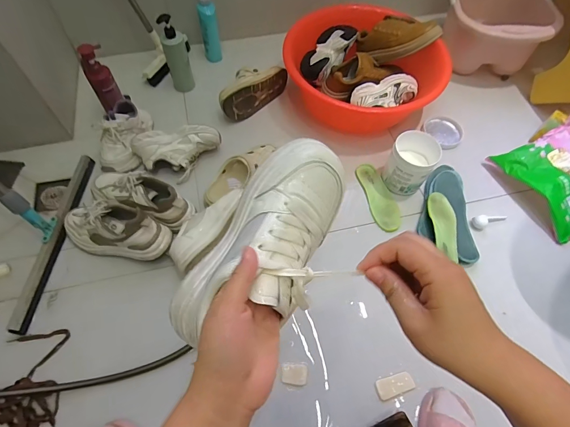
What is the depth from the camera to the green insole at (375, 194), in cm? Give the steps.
Opposite edges: (361, 164), (395, 231)
Real size parallel to the image plane ≈ 20.4 cm
Apparent size = √((395 − 361)² + (231 − 164)²) = 75 px
Focal length ≈ 340 px
Distance = focal length × real size / apparent size = 340 × 20.4 / 75 = 92.5 cm
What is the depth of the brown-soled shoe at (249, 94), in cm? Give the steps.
Opposite edges: (224, 113), (285, 68)
Real size parallel to the image plane ≈ 23.8 cm
Apparent size = √((285 − 224)² + (113 − 68)²) = 76 px
Distance = focal length × real size / apparent size = 340 × 23.8 / 76 = 106.5 cm
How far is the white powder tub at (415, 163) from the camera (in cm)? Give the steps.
Opposite edges: (429, 134), (390, 191)
Real size parallel to the image plane ≈ 18.4 cm
Apparent size = √((429 − 390)² + (191 − 134)²) = 69 px
Distance = focal length × real size / apparent size = 340 × 18.4 / 69 = 90.7 cm
